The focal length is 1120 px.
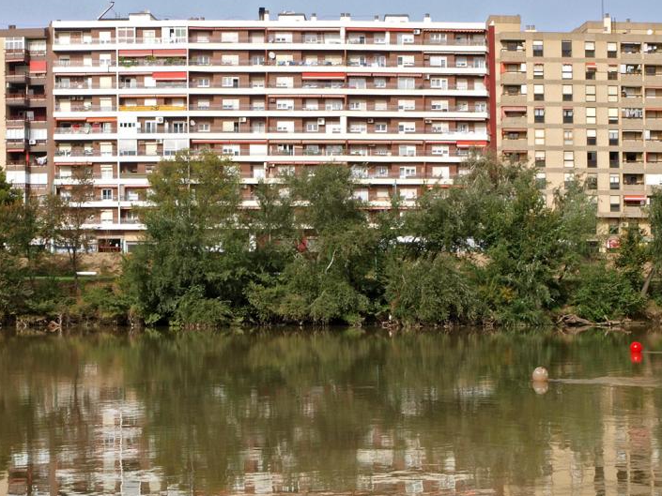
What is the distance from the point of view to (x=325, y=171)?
77.7 metres

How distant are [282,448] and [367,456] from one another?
228 cm

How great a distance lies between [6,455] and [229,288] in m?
53.9

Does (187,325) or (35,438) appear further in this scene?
(187,325)

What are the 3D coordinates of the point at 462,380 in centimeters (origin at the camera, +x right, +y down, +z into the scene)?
(485, 490, 4164)

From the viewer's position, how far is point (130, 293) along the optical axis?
79.3 metres

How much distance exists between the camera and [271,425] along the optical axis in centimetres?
2990

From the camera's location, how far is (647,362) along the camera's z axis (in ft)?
159

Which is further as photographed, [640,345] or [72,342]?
[72,342]

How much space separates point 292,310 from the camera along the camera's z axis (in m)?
76.7

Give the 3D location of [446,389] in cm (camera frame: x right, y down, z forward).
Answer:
(393, 484, 3838)

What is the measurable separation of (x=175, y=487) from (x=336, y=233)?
55562 millimetres

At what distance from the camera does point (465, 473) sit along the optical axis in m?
22.7

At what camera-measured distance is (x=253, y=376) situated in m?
43.9

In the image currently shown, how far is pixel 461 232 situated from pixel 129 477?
57.0 metres

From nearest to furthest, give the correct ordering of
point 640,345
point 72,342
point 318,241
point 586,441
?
point 586,441, point 640,345, point 72,342, point 318,241

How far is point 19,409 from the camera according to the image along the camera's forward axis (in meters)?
33.5

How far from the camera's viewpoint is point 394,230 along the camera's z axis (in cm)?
7914

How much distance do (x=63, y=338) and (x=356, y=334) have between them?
18.4m

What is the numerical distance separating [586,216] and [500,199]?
6.07m

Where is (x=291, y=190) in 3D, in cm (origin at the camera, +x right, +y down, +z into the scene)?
(-273, -396, 7791)

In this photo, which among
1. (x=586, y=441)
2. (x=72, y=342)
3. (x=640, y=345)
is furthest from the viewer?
(x=72, y=342)

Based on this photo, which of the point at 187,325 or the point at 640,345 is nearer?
the point at 640,345
